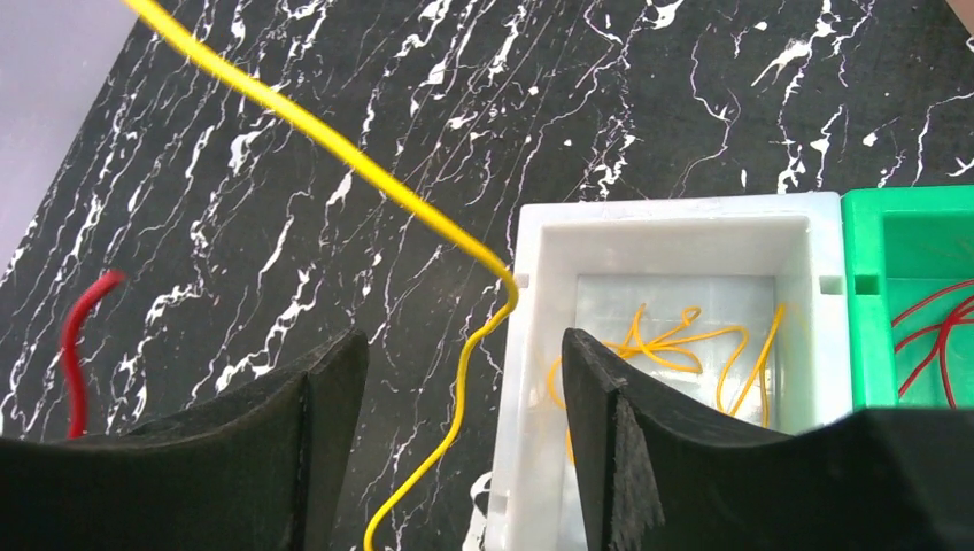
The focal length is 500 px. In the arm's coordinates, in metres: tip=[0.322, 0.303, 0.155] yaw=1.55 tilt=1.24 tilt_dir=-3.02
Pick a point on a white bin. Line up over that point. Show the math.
White bin: pixel (732, 255)
Spot straight below the gripper: (525, 368)
Gap right in the image ≈ 0.086 m
Gap up in the image ≈ 0.050 m
Image right, in the arm's axes = (cos(yaw), sin(yaw)) = (cos(1.55), sin(1.55)) = (0.021, 1.000)
Image up, in the arm's axes = (-sin(yaw), cos(yaw)) = (-1.000, 0.021)
Move = gap right · image right + gap up · image up = 0.086 · (0.021, 1.000) + 0.050 · (-1.000, 0.021) = (-0.048, 0.087) m
New position = tip + move = (0.322, 0.303) + (-0.048, 0.087) = (0.274, 0.390) m
Length of the move = √((-0.048)² + 0.087²) = 0.099 m
Already lined up (within 0.02 m)? 0.099 ≥ 0.02, so no
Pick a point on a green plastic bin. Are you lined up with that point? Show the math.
Green plastic bin: pixel (907, 224)
Spot straight below the gripper: (525, 368)
Gap right in the image ≈ 0.139 m
Gap up in the image ≈ 0.040 m
Image right, in the arm's axes = (cos(yaw), sin(yaw)) = (cos(1.55), sin(1.55)) = (0.021, 1.000)
Image up, in the arm's axes = (-sin(yaw), cos(yaw)) = (-1.000, 0.021)
Move = gap right · image right + gap up · image up = 0.139 · (0.021, 1.000) + 0.040 · (-1.000, 0.021) = (-0.037, 0.140) m
New position = tip + move = (0.322, 0.303) + (-0.037, 0.140) = (0.285, 0.443) m
Length of the move = √((-0.037)² + 0.140²) = 0.145 m
Lined up (within 0.02 m)? 0.145 ≥ 0.02, so no
